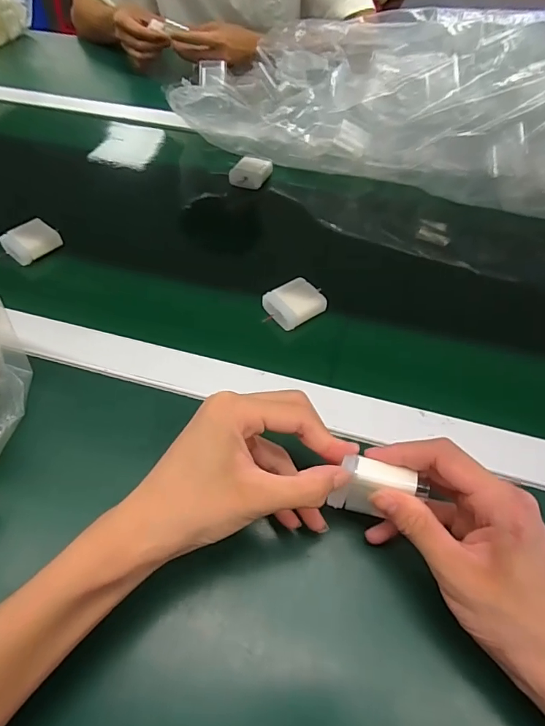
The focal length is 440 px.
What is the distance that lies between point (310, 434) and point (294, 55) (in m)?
0.626

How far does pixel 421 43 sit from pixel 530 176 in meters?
0.329

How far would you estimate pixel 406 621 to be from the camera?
270 millimetres

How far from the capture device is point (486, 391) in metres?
0.665

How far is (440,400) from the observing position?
68.6cm

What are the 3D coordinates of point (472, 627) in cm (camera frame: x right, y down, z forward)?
(10.3, 13.6, 22.5)

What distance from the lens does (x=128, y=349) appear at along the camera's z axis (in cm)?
38.3

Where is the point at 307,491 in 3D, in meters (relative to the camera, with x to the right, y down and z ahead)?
(0.020, 0.071, 0.243)

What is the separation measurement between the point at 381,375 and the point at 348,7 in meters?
0.660

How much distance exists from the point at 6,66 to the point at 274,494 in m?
1.078

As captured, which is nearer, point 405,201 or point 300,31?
point 405,201

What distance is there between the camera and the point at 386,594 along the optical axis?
0.278 meters

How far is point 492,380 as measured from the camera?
0.660 meters

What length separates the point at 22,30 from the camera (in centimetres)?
89.8

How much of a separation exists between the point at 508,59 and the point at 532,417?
0.462 m

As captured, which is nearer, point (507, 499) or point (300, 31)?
point (507, 499)

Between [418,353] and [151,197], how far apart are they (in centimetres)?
134.5

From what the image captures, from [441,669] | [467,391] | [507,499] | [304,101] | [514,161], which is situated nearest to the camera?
[507,499]

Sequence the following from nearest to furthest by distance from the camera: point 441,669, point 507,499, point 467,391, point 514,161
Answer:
point 507,499 → point 441,669 → point 514,161 → point 467,391

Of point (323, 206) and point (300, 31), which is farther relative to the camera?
point (300, 31)

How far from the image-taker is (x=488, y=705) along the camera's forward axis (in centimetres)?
24.4

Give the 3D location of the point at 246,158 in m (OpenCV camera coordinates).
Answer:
(-0.034, -0.270, 0.581)

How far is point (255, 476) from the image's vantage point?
23.8 centimetres
